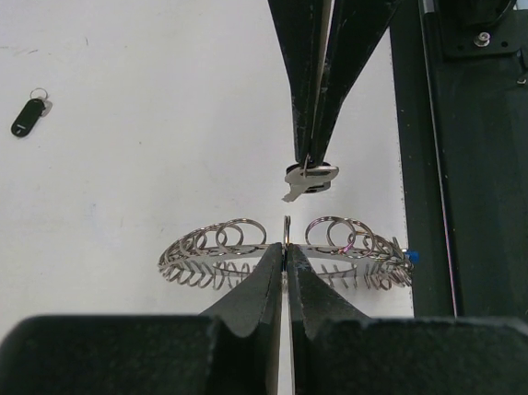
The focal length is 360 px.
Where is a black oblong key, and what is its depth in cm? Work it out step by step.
Position in the image: (33, 109)
Opposite edges: (15, 136), (40, 99)
Apparent size = sqrt((40 - 15)^2 + (136 - 99)^2) = 45 px
Real size ≈ 4.8 cm
Distance from the camera = focal length * real size / apparent size = 360 * 4.8 / 45 = 38.4 cm
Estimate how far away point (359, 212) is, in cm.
32.1
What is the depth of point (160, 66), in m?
0.395
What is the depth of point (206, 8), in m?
0.410
